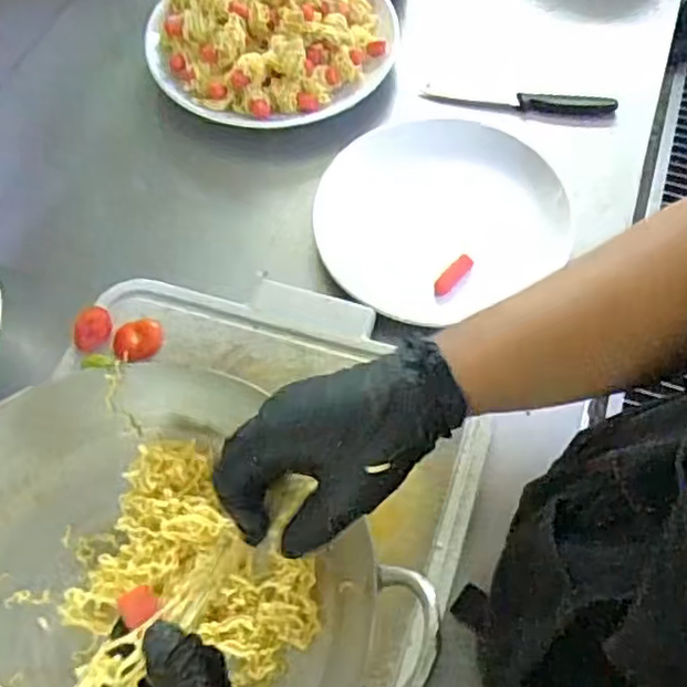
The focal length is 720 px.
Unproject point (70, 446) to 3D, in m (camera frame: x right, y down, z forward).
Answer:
(-0.198, 0.075, 0.546)

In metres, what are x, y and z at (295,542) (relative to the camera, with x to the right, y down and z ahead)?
(-0.024, 0.102, 0.372)

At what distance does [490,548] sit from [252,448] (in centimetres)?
31.9

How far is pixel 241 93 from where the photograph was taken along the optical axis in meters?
0.729

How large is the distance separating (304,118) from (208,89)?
0.104 meters

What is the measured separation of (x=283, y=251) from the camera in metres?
0.674

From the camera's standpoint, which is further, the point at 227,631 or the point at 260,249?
the point at 260,249

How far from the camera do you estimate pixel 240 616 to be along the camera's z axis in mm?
477

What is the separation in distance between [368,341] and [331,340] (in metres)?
0.031

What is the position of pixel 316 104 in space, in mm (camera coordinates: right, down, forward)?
(-26, -241, 732)

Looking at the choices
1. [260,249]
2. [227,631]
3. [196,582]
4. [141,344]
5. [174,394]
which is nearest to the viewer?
[196,582]

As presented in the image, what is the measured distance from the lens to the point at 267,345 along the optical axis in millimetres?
592

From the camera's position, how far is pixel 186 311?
617 millimetres

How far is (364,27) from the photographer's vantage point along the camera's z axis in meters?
0.765

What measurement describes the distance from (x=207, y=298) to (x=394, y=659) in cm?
32.5

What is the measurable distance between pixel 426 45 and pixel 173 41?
276 mm

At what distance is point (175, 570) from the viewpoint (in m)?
0.485

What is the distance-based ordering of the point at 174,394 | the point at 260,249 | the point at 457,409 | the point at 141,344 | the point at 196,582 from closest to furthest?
the point at 457,409, the point at 196,582, the point at 174,394, the point at 141,344, the point at 260,249

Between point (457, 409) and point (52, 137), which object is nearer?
point (457, 409)

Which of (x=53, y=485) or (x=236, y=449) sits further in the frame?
(x=53, y=485)

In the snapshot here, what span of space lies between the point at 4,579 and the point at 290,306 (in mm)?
283

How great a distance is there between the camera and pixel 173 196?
0.698 meters

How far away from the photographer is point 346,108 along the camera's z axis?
2.372 feet
